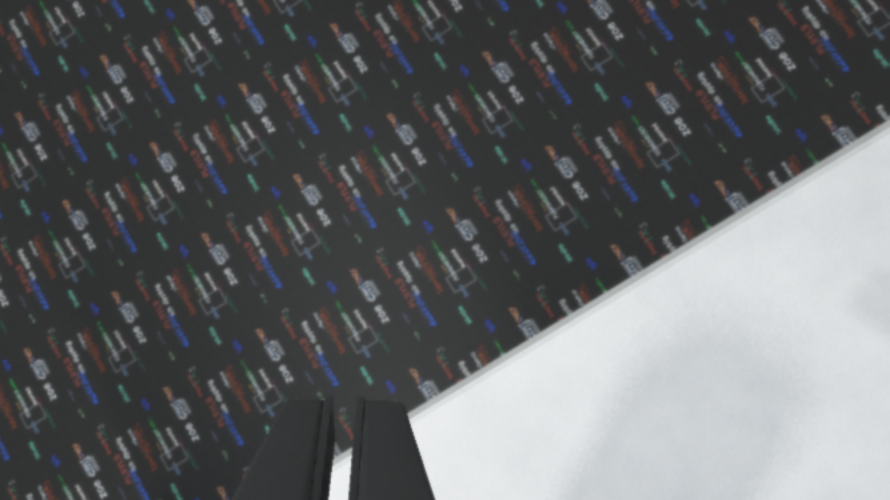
Query: Would you say the spot at <637, 348> is left or right of the gripper? Answer in a sentence.
Result: To bring the tool in line with the spot at <637, 348>, nudge it right.
Query: To center the gripper on the spot at <662, 414>, go left or right? Answer in a sentence.
Result: Measured against the claw, the spot at <662, 414> lies right.
Query: Find the depth of the spot at <662, 414>. Answer in a sentence.
Result: The estimated depth of the spot at <662, 414> from the camera is 26.8 centimeters.
Query: How much more must the gripper move forward for its fingers to be level with the spot at <637, 348>? Answer in a sentence.
Result: Along the gripper's pointing direction, the spot at <637, 348> lies ahead of the fingertips by 11.6 centimeters.
